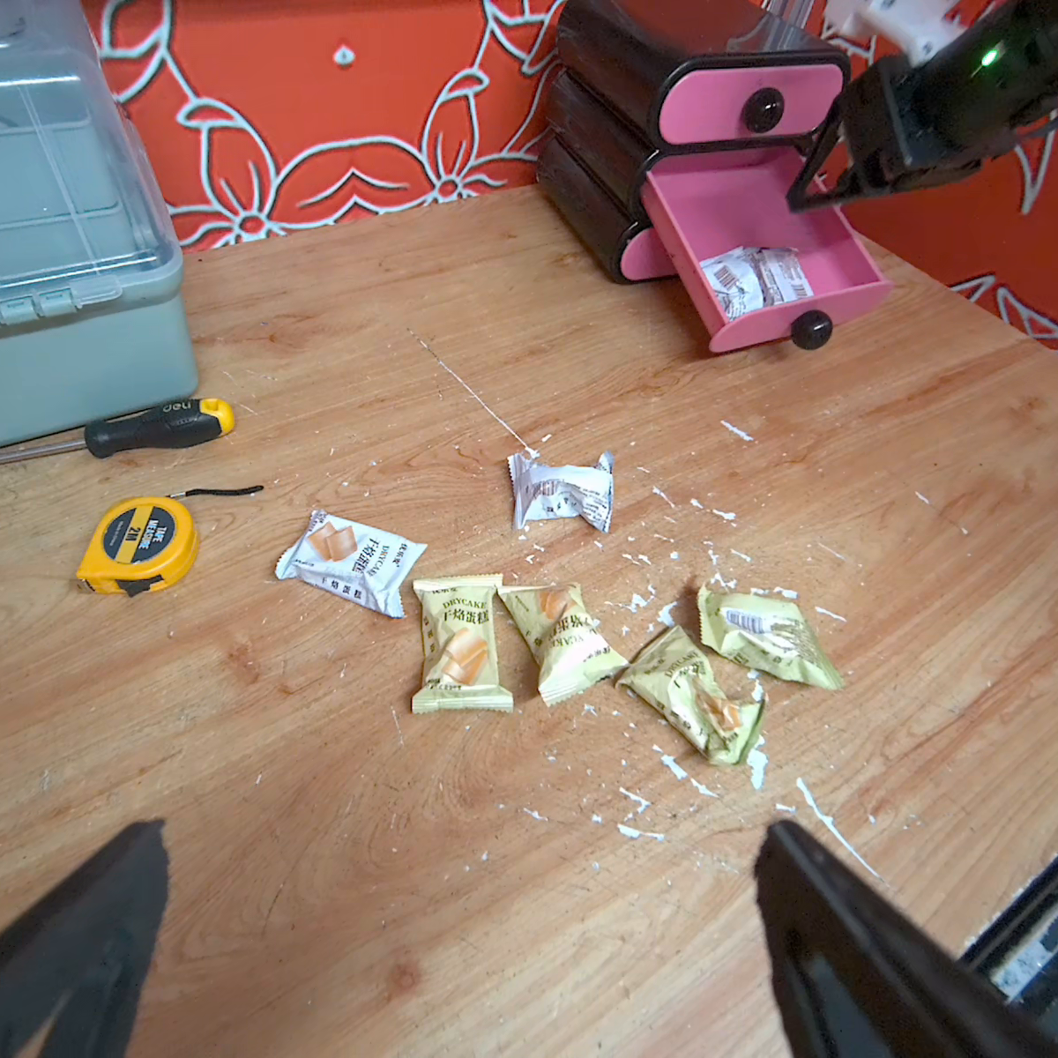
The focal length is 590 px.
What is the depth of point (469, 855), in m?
0.285
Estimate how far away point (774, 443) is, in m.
0.465
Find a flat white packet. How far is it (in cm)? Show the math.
Location: (354, 562)
Endpoints: (296, 542), (405, 580)
Size in the image = √((405 - 296)² + (580 - 542)²) = 115 px
Physical size ≈ 7.3 cm
Distance from the camera = focal length · physical size / size in the image = 590 · 7.3 / 115 = 37.5 cm
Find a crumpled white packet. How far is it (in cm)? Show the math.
Location: (562, 491)
Endpoints: (513, 492), (614, 492)
Size in the image = 614 - 513 = 101 px
Physical size ≈ 6.9 cm
Distance from the camera = focal length · physical size / size in the image = 590 · 6.9 / 101 = 40.3 cm
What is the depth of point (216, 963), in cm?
25.5
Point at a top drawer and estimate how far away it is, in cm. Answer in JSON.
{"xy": [698, 99], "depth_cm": 48.4}
